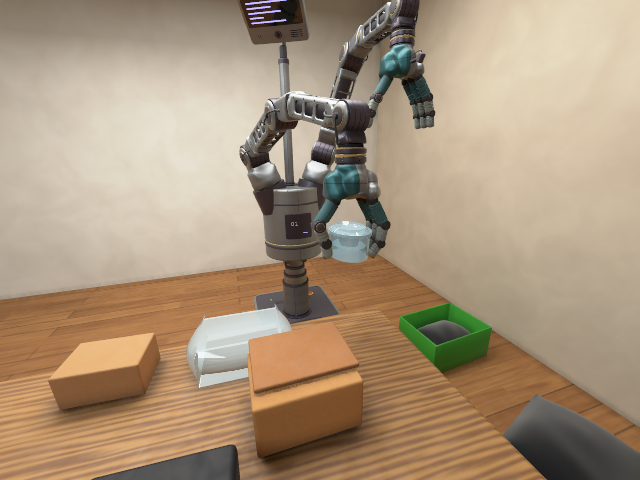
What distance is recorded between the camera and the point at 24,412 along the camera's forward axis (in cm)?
63.1

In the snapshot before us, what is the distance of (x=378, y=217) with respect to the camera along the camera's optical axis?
0.745 metres

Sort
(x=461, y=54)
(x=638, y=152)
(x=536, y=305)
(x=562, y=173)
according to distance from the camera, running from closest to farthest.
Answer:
(x=638, y=152)
(x=562, y=173)
(x=536, y=305)
(x=461, y=54)

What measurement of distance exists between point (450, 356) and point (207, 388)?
4.860ft

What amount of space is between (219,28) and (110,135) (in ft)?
4.686

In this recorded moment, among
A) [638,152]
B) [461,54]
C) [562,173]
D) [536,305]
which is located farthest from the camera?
[461,54]

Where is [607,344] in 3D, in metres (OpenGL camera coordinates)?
(1.477, -0.537, -1.412)

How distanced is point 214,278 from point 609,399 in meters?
3.137

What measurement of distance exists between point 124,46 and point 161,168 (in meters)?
1.048

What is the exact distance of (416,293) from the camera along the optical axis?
8.603 ft

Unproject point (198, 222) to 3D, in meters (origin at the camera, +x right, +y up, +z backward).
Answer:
(-1.329, 0.191, -3.008)

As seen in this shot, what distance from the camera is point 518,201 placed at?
177.2 centimetres

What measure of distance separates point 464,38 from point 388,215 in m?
1.758

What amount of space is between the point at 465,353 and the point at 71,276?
141.88 inches

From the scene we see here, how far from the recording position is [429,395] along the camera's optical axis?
654mm

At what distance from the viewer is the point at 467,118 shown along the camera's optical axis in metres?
2.074

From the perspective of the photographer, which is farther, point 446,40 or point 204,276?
point 204,276

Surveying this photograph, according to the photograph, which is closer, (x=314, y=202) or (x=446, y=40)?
(x=314, y=202)

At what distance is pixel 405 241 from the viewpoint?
3.018m

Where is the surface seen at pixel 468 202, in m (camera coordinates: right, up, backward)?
(1.162, 0.293, -2.150)

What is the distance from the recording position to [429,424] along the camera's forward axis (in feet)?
1.918

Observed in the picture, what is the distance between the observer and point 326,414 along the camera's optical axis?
0.543 m

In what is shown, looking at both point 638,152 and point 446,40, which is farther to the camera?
point 446,40
